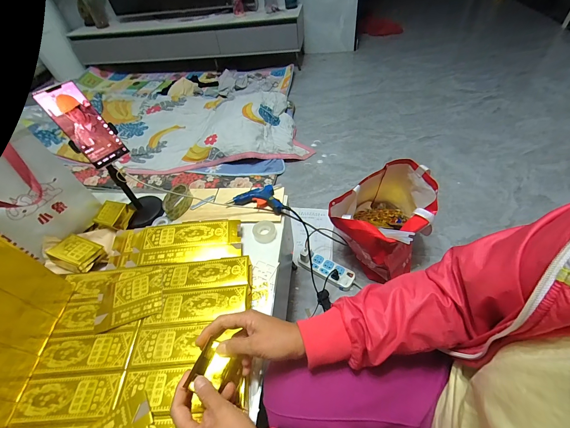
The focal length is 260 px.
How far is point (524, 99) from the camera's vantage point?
1.61 m

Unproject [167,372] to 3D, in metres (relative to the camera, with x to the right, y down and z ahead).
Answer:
(-0.187, 0.253, 0.422)

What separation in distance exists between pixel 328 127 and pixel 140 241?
3.954 feet

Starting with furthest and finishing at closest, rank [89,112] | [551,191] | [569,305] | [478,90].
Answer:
[478,90] > [551,191] > [89,112] > [569,305]

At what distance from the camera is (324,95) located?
5.695 ft

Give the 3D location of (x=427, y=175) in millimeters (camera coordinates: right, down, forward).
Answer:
(433, -116, 804)

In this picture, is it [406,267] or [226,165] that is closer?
[406,267]

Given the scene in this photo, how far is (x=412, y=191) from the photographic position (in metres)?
0.88

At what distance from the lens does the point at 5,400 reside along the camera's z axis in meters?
0.40

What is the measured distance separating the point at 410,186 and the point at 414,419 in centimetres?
68.6

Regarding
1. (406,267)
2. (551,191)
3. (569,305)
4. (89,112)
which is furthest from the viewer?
(551,191)

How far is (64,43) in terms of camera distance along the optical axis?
186.3cm

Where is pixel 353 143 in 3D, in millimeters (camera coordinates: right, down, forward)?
(365, -374, 1410)

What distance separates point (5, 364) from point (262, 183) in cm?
93.6

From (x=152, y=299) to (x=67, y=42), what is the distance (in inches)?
92.44

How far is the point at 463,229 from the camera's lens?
1.05 metres

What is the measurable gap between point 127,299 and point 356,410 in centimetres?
43.4

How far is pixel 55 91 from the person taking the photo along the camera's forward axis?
0.47 metres

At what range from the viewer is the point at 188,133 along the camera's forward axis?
1477mm

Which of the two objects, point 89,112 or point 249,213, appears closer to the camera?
point 89,112

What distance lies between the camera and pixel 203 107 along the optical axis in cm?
159.3

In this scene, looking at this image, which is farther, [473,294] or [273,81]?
[273,81]

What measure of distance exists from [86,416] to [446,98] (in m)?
2.13
